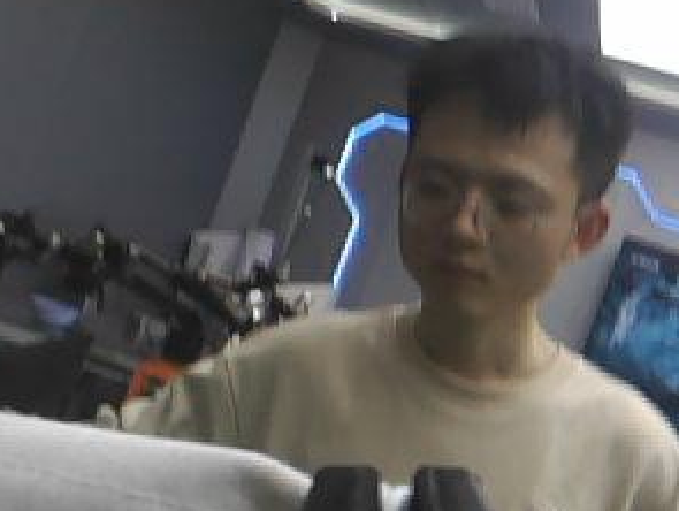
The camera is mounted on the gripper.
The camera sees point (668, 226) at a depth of 566 cm.
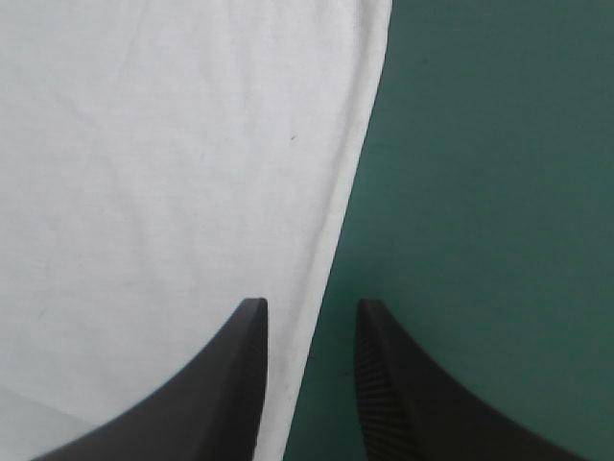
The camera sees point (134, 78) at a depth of 28 cm.
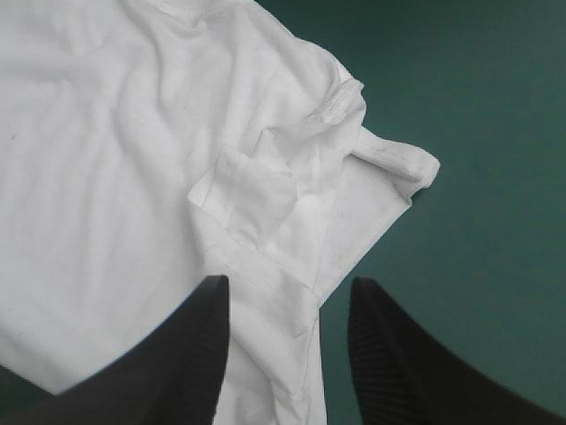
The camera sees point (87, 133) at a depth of 35 cm.
